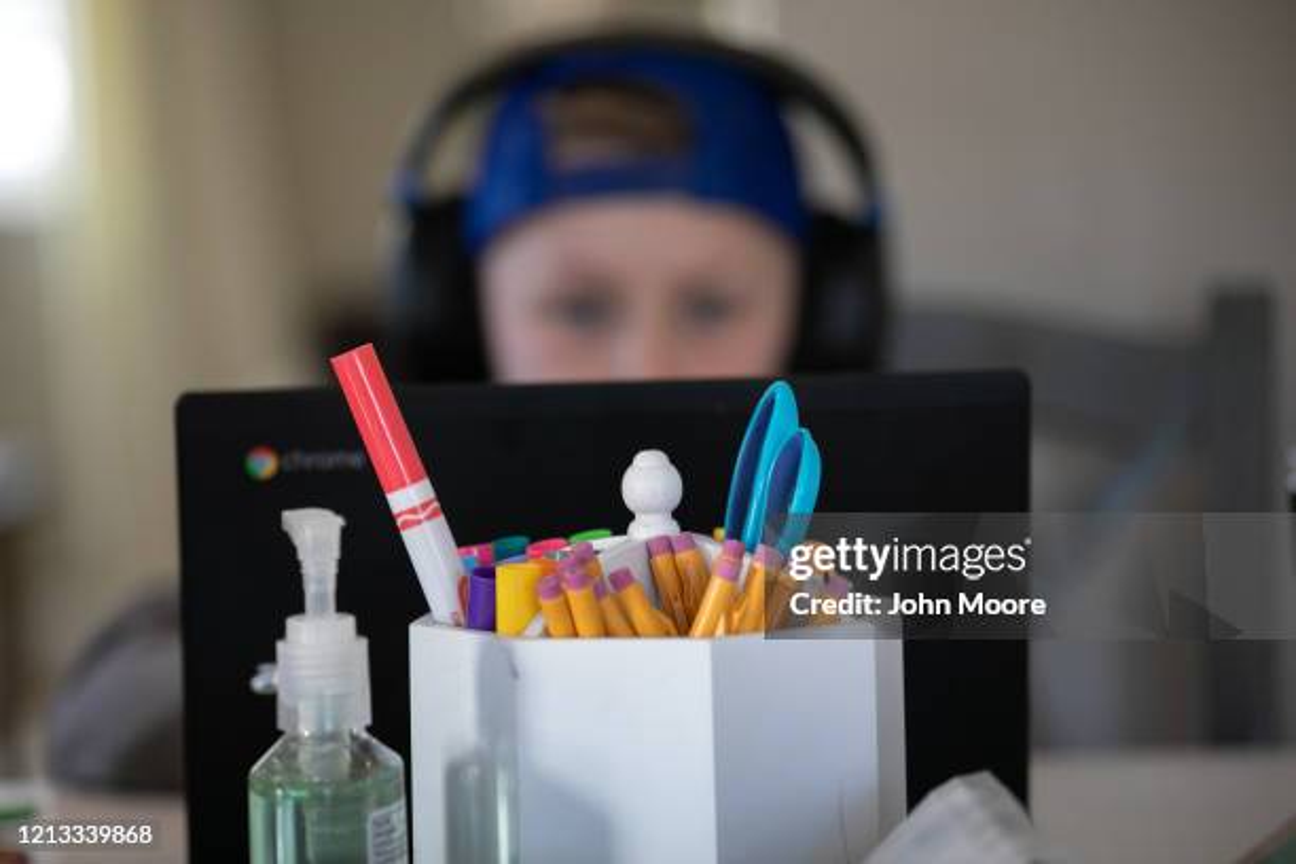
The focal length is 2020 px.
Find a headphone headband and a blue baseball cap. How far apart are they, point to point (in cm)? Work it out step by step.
Headphone headband: at (638, 39), depth ≈ 84.0 cm
Blue baseball cap: at (689, 159), depth ≈ 86.5 cm
Offset across the image ≈ 5.2 cm
Depth offset = 86.5 - 84.0 = 2.5 cm
Total distance = √(offset across the image² + depth offset²) = √(5.2² + 2.5²) = 5.8 cm
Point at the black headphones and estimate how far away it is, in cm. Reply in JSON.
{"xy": [450, 270], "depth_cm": 88.6}
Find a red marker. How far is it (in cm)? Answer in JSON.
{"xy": [403, 481], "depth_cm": 49.5}
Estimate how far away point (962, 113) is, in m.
1.020
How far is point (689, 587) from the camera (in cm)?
49.0
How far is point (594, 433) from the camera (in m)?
0.561
